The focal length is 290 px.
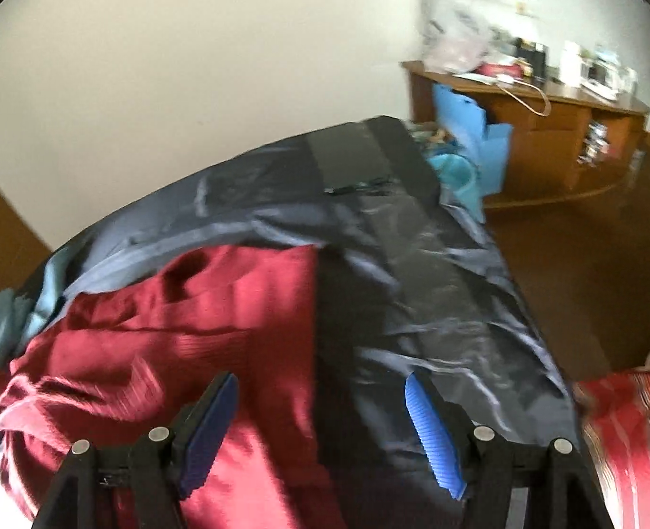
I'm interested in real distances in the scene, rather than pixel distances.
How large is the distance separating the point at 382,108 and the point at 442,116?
0.262m

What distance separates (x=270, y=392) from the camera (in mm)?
167

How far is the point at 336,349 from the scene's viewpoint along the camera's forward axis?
200 mm

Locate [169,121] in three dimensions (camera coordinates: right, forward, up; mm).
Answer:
(-623, 985, 598)

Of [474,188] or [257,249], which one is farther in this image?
[474,188]

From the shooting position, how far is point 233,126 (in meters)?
1.082

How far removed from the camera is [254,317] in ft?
0.688

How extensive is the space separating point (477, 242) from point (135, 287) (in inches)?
12.95

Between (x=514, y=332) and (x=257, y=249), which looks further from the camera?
(x=257, y=249)

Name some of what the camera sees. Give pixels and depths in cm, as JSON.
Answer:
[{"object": "dark bedspread", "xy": [437, 267], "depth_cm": 22.3}]

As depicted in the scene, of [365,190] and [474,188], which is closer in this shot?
[365,190]

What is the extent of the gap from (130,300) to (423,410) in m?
0.280

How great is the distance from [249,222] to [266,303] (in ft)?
0.412

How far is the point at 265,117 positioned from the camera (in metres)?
1.090

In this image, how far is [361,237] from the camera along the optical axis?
0.262 meters

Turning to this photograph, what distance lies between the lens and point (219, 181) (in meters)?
0.396

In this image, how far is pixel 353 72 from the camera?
102.2 centimetres

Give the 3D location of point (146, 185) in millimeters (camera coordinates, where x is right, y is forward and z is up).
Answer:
(-819, 1164, 385)
